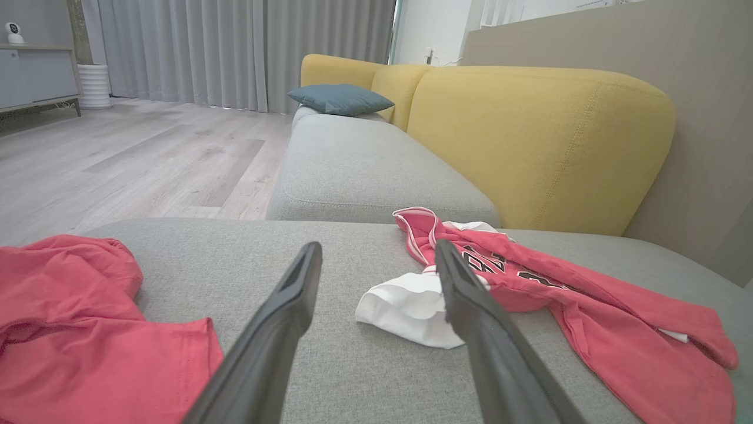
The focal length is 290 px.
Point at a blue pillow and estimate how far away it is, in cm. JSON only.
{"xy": [336, 99], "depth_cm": 157.2}
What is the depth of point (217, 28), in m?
2.922
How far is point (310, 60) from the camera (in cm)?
256.7
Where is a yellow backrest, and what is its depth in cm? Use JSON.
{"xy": [553, 134], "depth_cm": 62.3}
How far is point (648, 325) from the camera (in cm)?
28.7
